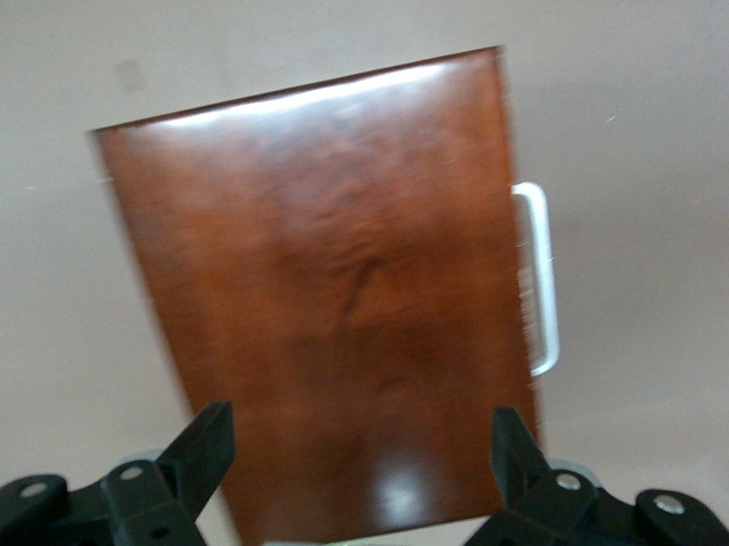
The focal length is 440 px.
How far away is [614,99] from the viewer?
0.469 meters

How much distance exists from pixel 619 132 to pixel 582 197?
0.077m

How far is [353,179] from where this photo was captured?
0.905ft

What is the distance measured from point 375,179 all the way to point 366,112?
0.040 meters

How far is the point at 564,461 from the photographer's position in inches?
23.63

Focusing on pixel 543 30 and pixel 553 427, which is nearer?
pixel 543 30

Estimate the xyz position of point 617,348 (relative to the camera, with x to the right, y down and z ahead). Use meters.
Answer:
(0.315, 0.089, 0.552)

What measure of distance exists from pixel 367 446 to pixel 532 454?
0.755 ft

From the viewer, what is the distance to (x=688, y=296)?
0.533 metres

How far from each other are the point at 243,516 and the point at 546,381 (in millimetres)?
397

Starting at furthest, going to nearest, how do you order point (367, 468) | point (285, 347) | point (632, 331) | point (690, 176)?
point (632, 331), point (690, 176), point (367, 468), point (285, 347)

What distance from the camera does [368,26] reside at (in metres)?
0.440

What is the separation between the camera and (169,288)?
0.294m

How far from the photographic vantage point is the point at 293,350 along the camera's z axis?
308mm

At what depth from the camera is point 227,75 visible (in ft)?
1.482

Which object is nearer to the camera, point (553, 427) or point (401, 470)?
point (401, 470)

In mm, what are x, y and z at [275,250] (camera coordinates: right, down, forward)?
(-61, -18, 288)

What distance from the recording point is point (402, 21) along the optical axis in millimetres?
439

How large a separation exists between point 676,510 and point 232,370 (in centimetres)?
27.2

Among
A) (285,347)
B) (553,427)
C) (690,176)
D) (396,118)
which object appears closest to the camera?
(396,118)

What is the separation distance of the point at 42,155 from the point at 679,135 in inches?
27.34

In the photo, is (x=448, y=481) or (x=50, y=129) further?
(x=50, y=129)

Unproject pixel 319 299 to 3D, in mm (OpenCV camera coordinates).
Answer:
(-33, 15, 298)
